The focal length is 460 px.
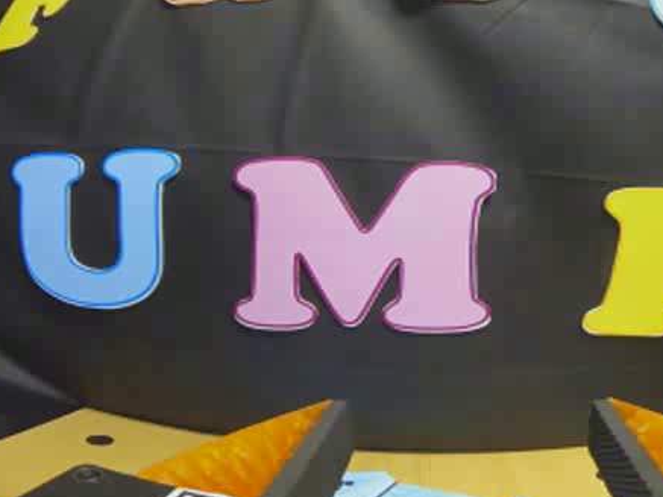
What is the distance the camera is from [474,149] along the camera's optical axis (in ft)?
1.951

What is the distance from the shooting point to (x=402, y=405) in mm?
695

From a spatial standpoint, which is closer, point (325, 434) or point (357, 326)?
point (325, 434)

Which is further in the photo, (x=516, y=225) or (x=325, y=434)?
(x=516, y=225)

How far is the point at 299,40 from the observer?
597 millimetres

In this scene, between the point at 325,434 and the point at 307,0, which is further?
the point at 307,0

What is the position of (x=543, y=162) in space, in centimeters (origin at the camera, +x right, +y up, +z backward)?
(29.0, 13.8, -58.1)

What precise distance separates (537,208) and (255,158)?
41.2cm

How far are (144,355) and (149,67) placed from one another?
546mm

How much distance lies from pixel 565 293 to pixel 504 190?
0.200 m

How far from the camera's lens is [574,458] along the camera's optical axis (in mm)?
633

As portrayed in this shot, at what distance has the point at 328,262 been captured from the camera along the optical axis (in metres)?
0.657

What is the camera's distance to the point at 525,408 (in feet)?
2.182

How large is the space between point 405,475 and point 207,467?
658 millimetres

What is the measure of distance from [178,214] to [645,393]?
33.51 inches

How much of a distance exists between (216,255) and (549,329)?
523 millimetres

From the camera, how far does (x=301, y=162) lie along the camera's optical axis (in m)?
0.632

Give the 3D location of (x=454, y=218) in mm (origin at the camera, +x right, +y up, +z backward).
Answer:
(168, 46, -617)

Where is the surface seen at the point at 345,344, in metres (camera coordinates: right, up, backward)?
(0.016, -0.164, -0.686)

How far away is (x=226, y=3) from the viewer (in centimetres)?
61.2

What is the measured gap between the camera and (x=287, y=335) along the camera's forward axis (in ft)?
2.290
